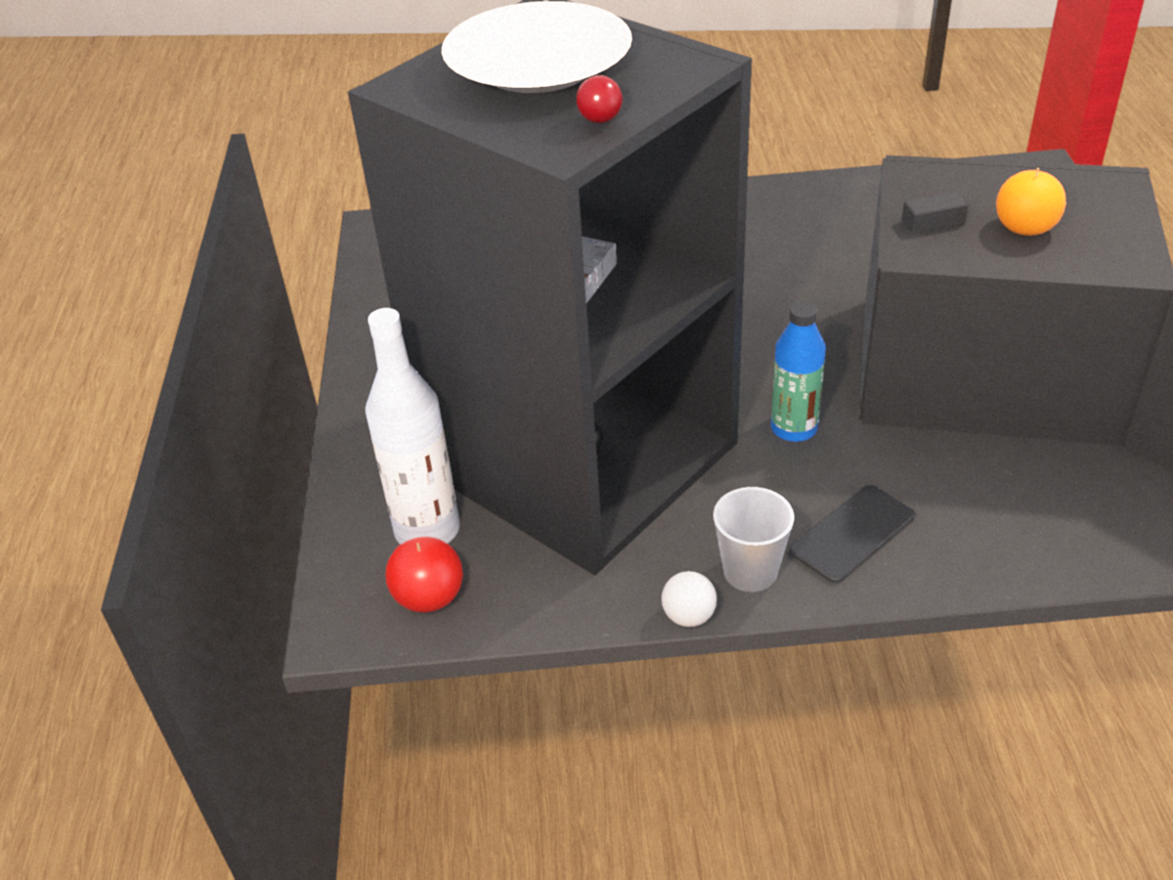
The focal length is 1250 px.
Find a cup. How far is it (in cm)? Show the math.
Location: (752, 525)
Edge pixels: (732, 585), (762, 488)
Apparent span = √((762 − 732)² + (585 − 488)²) = 102 px
Physical span ≈ 10.8 cm
Depth = focal length × physical span / apparent span = 1250 × 10.8 / 102 = 132.4 cm
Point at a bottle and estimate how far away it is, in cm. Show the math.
Location: (409, 440)
Edge pixels: (372, 434), (441, 420)
Apparent span = √((441 − 372)² + (434 − 420)²) = 70 px
Physical span ≈ 7.3 cm
Depth = focal length × physical span / apparent span = 1250 × 7.3 / 70 = 130.4 cm
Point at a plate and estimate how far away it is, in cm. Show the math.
Location: (537, 45)
Edge pixels: (443, 47), (629, 47)
Apparent span = 629 − 443 = 186 px
Physical span ≈ 17.5 cm
Depth = focal length × physical span / apparent span = 1250 × 17.5 / 186 = 117.6 cm
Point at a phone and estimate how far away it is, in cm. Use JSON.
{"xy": [851, 533], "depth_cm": 138.2}
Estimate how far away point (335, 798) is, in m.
2.079
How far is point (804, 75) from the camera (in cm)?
395.2
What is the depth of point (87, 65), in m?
4.292
